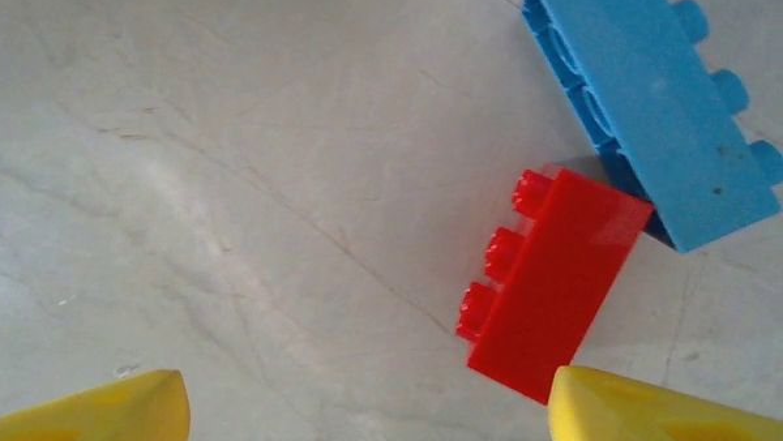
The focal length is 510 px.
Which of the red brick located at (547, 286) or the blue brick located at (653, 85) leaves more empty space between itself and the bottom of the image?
the blue brick
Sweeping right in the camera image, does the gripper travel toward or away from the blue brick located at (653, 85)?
toward
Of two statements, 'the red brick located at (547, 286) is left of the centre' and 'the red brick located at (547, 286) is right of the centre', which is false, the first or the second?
the first
